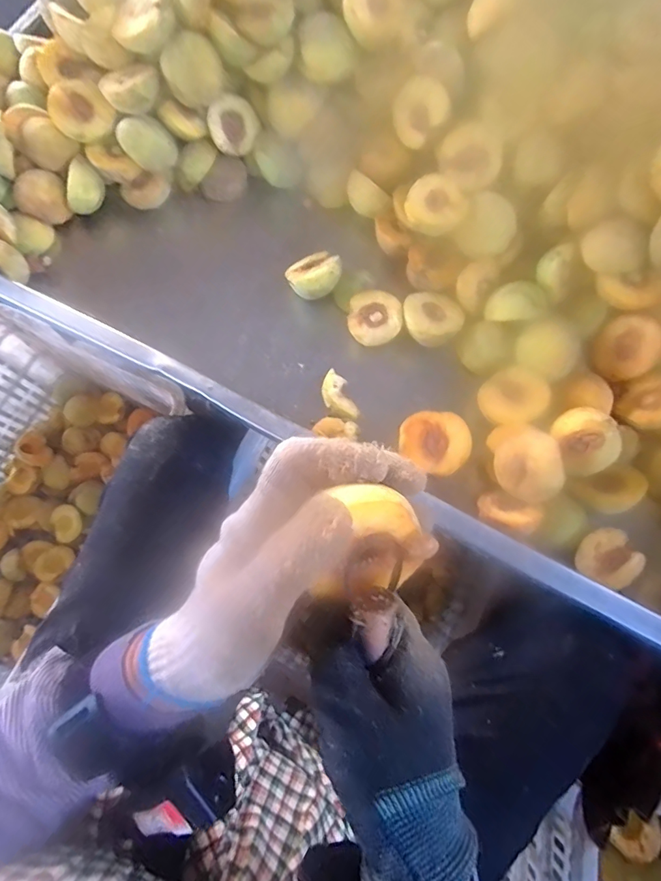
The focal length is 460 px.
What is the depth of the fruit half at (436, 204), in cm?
46.2
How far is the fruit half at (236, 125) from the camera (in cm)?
54.4
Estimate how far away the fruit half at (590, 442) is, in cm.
41.4
